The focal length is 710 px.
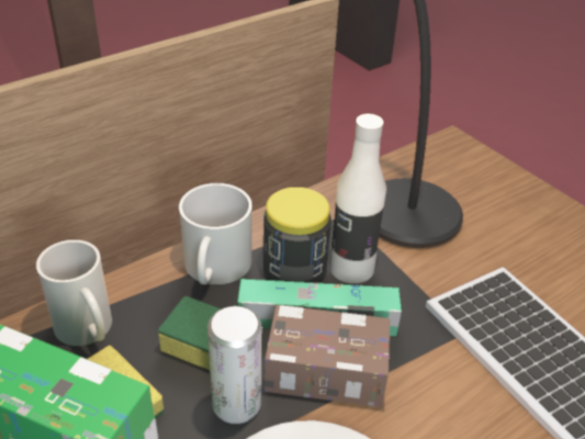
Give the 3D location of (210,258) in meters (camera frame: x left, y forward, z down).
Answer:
(0.104, 0.895, 0.049)

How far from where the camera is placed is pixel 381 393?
772 mm

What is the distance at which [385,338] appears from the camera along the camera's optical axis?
78.8 cm

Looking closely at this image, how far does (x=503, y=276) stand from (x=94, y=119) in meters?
0.710

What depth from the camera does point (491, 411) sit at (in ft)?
2.590

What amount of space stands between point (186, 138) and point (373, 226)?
578 millimetres

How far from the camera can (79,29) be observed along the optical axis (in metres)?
1.885

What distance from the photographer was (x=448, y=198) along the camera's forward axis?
1054mm

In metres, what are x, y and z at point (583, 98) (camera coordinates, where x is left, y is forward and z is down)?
(-1.099, 2.693, -0.458)

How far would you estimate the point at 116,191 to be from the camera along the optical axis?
1.311 metres

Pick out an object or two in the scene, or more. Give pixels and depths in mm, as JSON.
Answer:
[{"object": "mug", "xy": [216, 243], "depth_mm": 878}, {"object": "bottle", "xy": [359, 206], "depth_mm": 852}, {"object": "keyboard", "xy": [547, 370], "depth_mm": 814}]

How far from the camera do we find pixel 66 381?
52.2cm

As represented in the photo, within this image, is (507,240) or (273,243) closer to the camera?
(273,243)

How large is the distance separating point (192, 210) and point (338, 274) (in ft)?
0.693

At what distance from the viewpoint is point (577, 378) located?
811 millimetres

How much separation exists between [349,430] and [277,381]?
9.7cm

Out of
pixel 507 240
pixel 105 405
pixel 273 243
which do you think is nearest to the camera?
pixel 105 405
